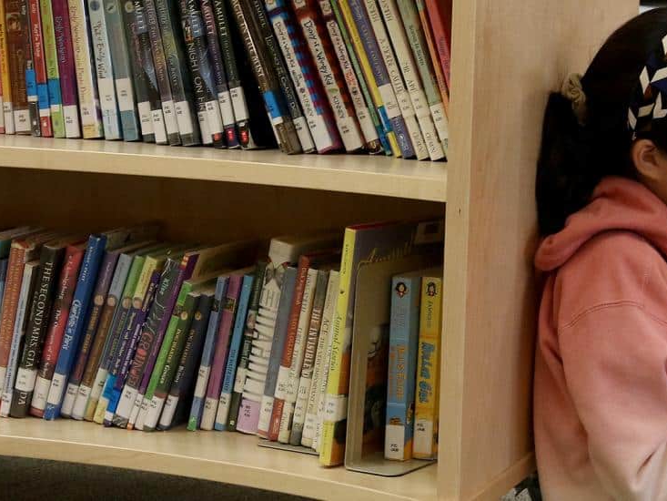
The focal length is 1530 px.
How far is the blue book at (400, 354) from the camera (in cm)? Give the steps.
Edges: (406, 273), (396, 460)
True span ≈ 16.1 cm
Apparent span = √((406 − 396)² + (460 − 273)²) = 187 px
Distance = focal length × true span ÷ apparent span = 1530 × 16.1 ÷ 187 = 131.7 cm
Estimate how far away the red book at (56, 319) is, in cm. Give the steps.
Edges: (78, 240), (34, 415)
True span ≈ 17.9 cm
Apparent span = √((78 − 34)² + (415 − 240)²) = 180 px
Distance = focal length × true span ÷ apparent span = 1530 × 17.9 ÷ 180 = 152.1 cm
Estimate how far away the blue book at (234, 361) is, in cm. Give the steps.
Edges: (252, 272), (222, 429)
True span ≈ 15.2 cm
Apparent span = √((252 − 222)² + (429 − 272)²) = 160 px
Distance = focal length × true span ÷ apparent span = 1530 × 15.2 ÷ 160 = 145.3 cm
